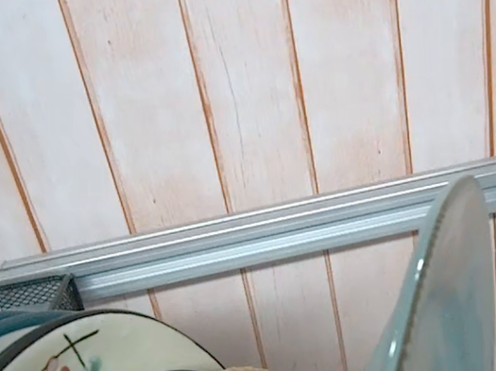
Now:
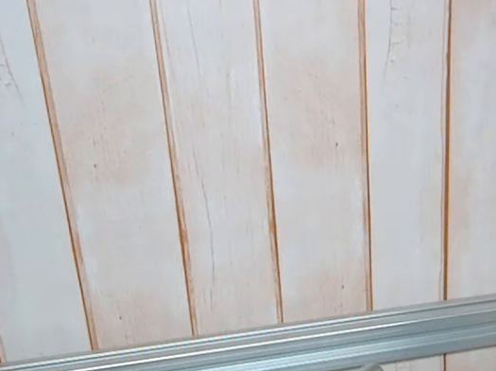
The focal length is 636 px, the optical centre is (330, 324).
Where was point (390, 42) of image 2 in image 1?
out of view
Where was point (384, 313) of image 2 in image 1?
[425, 176]
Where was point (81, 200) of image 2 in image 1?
[100, 81]
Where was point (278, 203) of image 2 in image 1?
[302, 65]
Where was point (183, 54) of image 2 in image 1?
out of view
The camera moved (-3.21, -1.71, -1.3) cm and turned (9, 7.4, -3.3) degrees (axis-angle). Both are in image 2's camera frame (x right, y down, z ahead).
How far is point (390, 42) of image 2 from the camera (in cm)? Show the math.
Match in image 1: out of view, so can't triangulate
Depth by eye ~ 45.9 cm
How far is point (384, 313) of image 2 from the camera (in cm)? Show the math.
Match in image 1: (425, 176)
Lens distortion: small, but non-square pixels can throw off triangulation
Depth by eye ~ 51.7 cm
